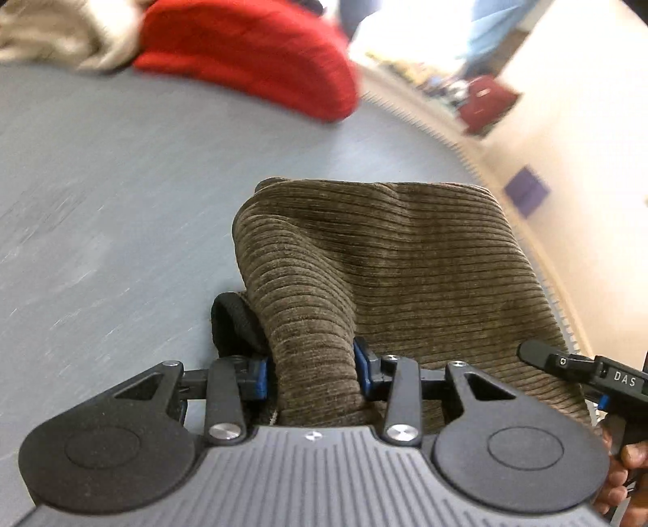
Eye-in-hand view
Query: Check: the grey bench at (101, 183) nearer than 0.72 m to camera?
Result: Yes.
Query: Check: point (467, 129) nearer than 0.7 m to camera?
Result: No.
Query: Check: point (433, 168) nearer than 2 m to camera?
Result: Yes.
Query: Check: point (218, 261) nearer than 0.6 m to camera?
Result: Yes.
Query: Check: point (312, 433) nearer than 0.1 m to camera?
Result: Yes.
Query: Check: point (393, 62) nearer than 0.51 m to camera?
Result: No.
